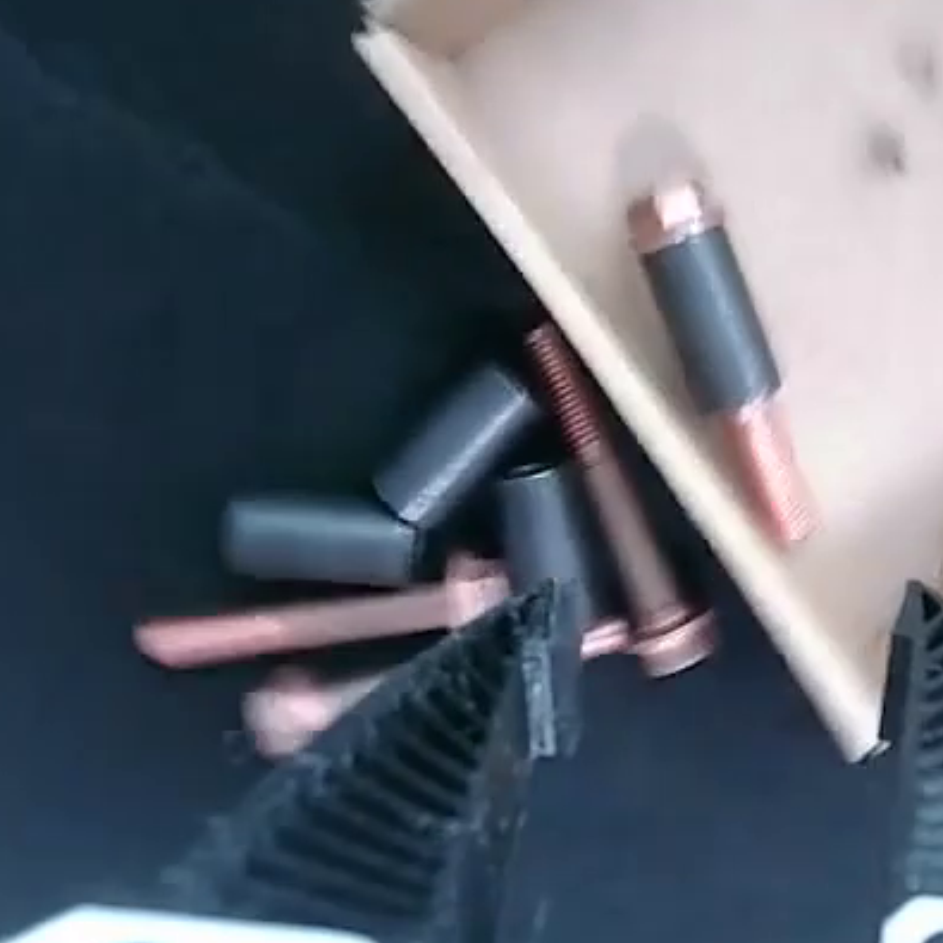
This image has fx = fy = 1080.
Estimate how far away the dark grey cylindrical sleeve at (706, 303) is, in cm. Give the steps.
Actual size ≈ 3.5 cm
Opposite edges: (682, 239), (744, 404)
Apparent size = √((744 − 682)² + (404 − 239)²) = 176 px
Depth = focal length × actual size / apparent size = 1080 × 3.5 / 176 = 21.5 cm
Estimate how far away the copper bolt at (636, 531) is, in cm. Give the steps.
Actual size ≈ 6.9 cm
Opposite edges: (581, 371), (684, 669)
Apparent size = √((684 − 581)² + (669 − 371)²) = 315 px
Depth = focal length × actual size / apparent size = 1080 × 6.9 / 315 = 23.7 cm
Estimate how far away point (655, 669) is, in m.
0.24
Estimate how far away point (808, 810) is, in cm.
25.1
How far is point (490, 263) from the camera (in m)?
0.23
